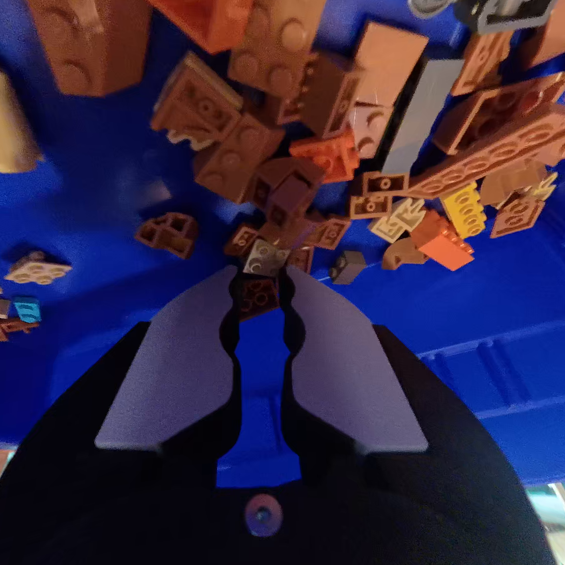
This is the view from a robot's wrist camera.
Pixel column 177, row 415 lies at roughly 7 cm from the camera.
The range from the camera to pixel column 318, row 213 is 12 cm.
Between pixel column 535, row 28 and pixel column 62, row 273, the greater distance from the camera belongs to pixel column 62, row 273.
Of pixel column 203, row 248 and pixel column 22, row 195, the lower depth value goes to pixel column 22, row 195.
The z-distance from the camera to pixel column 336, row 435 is 7 cm.
